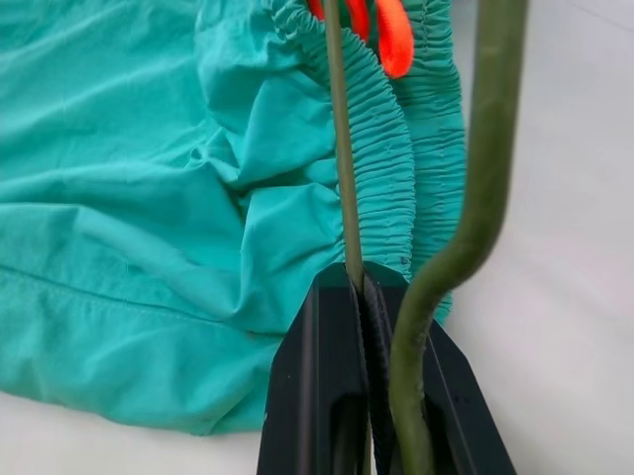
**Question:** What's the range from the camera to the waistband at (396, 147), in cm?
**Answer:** The waistband at (396, 147) sits about 11.5 centimetres away.

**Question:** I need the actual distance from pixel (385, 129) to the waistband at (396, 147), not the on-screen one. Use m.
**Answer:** Straight line: 0.006 metres.

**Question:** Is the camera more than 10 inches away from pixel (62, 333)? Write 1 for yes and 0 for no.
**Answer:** 0

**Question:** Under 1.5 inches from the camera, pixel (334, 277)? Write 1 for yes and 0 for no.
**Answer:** 0

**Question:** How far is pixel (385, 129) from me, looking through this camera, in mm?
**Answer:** 115 millimetres from the camera.

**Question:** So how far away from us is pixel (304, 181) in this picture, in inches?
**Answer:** It's roughly 4.9 inches from the lens.

